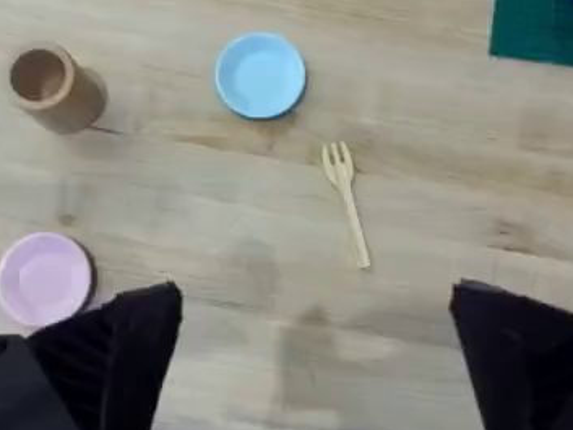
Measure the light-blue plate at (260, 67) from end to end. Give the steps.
Physical span: about 7.8 cm
Opposite edges: (216, 76), (305, 76)
Span in pixels = 305 - 216 = 89 px
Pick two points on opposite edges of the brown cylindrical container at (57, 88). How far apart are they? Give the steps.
Physical span: about 5.3 cm
Opposite edges: (35, 117), (75, 64)
Span in pixels = sqrt((75 - 35)^2 + (117 - 64)^2) = 66 px
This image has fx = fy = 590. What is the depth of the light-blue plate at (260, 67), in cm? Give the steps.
Distance = focal length * physical span / span in pixels = 590 * 7.8 / 89 = 51.7 cm
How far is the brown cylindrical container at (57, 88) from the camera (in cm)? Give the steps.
Distance = focal length * physical span / span in pixels = 590 * 5.3 / 66 = 47.4 cm
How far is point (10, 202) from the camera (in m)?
0.52
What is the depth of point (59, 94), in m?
0.47
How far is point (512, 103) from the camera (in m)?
0.53
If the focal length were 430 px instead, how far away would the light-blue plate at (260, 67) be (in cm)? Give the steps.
Distance = focal length * physical span / span in pixels = 430 * 7.8 / 89 = 37.7 cm
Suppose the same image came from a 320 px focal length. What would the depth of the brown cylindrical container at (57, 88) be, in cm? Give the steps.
Distance = focal length * physical span / span in pixels = 320 * 5.3 / 66 = 25.7 cm
